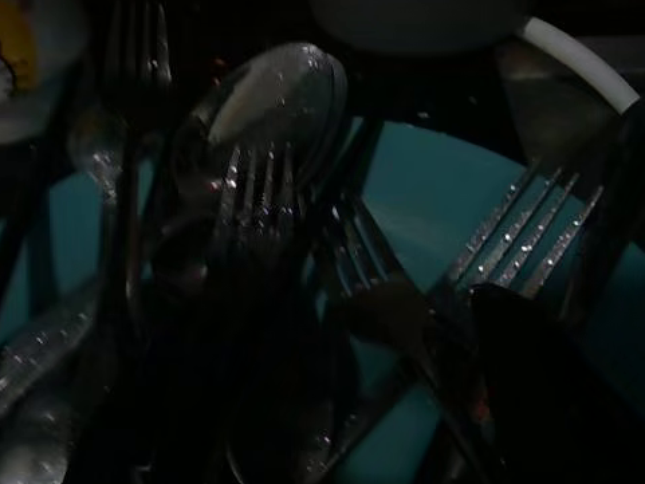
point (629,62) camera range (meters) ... 0.251
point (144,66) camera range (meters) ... 0.207
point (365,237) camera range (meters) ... 0.159
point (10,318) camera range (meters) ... 0.149
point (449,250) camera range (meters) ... 0.156
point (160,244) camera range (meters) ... 0.155
